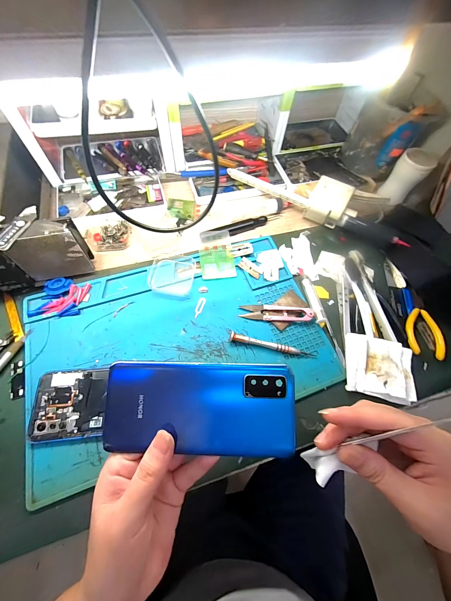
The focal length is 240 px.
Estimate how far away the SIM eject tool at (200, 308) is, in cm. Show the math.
Opposite edges: (204, 297), (194, 318)
Actual size across the line of sight ≈ 3.3 cm
Size in pixels = √((204 − 194)² + (318 − 297)²) = 23 px
Depth = focal length × actual size / size in pixels = 240 × 3.3 / 23 = 34.4 cm
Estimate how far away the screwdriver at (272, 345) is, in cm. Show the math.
Opposite edges: (228, 335), (314, 356)
Actual size across the line of sight ≈ 11.7 cm
Size in pixels = √((314 − 228)² + (356 − 335)²) = 89 px
Depth = focal length × actual size / size in pixels = 240 × 11.7 / 89 = 31.6 cm
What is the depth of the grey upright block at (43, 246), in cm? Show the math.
Opposite edges: (3, 252), (91, 252)
Actual size across the line of sight ≈ 11.8 cm
Size in pixels = 91 − 3 = 88 px
Depth = focal length × actual size / size in pixels = 240 × 11.8 / 88 = 32.2 cm
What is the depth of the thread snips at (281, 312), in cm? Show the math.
Opposite edges: (240, 308), (314, 313)
Actual size across the line of sight ≈ 10.7 cm
Size in pixels = √((314 − 240)² + (313 − 308)²) = 74 px
Depth = focal length × actual size / size in pixels = 240 × 10.7 / 74 = 34.7 cm
